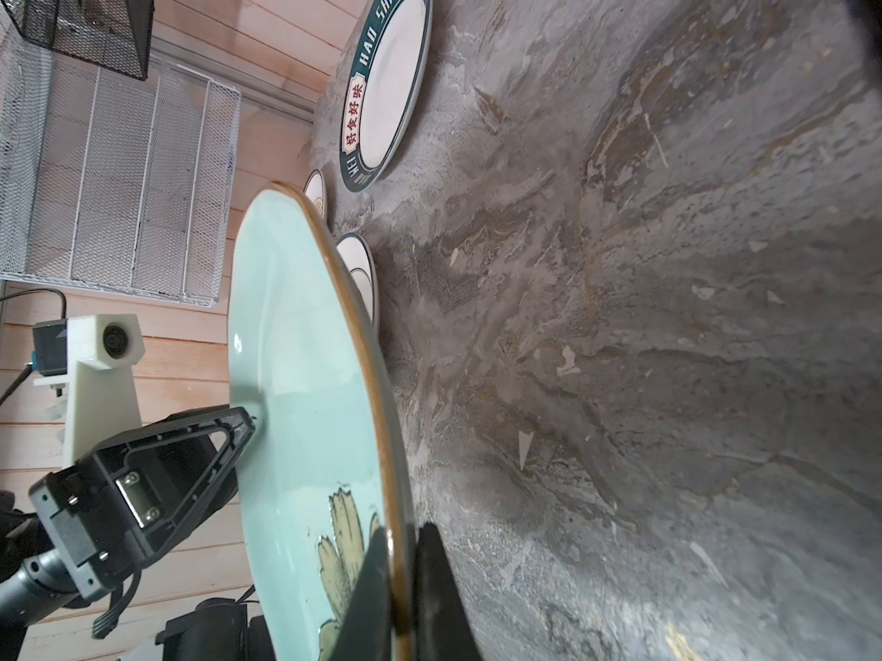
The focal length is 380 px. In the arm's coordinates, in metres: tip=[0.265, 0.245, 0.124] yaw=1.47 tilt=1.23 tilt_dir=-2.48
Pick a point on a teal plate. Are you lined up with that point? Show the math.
Teal plate: pixel (323, 465)
Where the gripper would land, going straight down: (649, 510)
Offset right in the image ≈ -0.073 m
Offset up in the image ≈ 0.016 m
Image right, in the arm's axes = (cos(yaw), sin(yaw)) = (cos(1.47), sin(1.47)) = (0.101, 0.995)
Image up, in the arm's axes = (-sin(yaw), cos(yaw)) = (-0.995, 0.101)
Move = offset right × image right + offset up × image up = -0.073 × (0.101, 0.995) + 0.016 × (-0.995, 0.101) = (-0.023, -0.071) m
Goal = tip + move = (0.265, 0.245) + (-0.023, -0.071) = (0.242, 0.174) m
Length of the move = √((-0.023)² + (-0.071)²) = 0.075 m
Lined up (within 0.02 m)? 0.075 ≥ 0.02, so no
